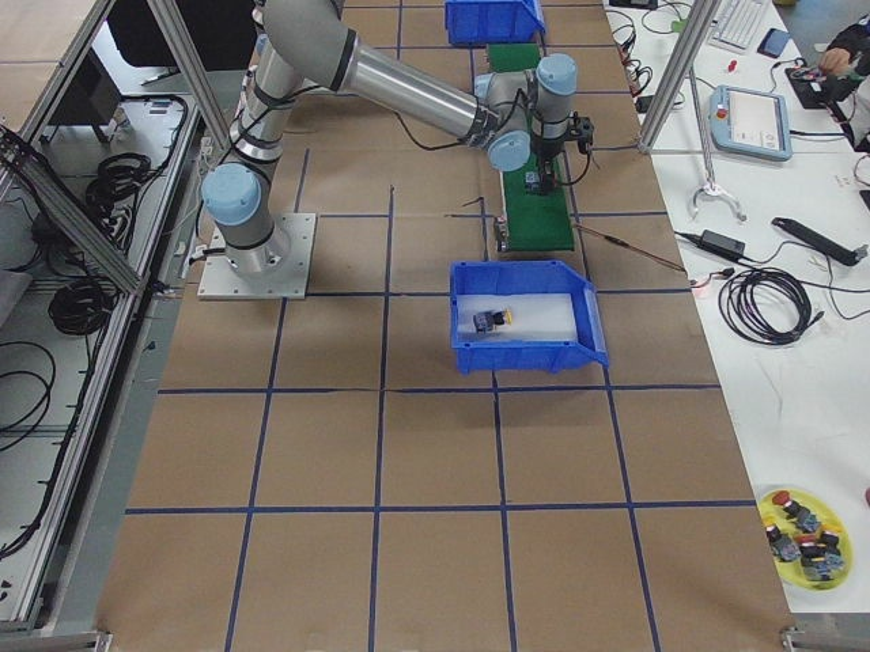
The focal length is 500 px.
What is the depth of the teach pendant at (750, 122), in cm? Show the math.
True span ≈ 23.4 cm
Edge pixels: (710, 117), (790, 128)
Span in the image = sqrt((790 - 710)^2 + (128 - 117)^2) = 81 px
Distance from the camera = focal length * true span / span in the image = 500 * 23.4 / 81 = 144.4 cm
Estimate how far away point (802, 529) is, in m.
0.97
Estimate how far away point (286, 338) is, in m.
1.13
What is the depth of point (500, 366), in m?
1.07
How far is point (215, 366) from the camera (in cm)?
109.2
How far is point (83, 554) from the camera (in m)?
1.65
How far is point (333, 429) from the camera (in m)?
1.02
